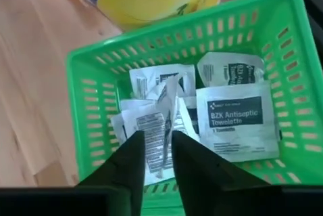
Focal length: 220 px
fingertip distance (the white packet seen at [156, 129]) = 0.045 meters
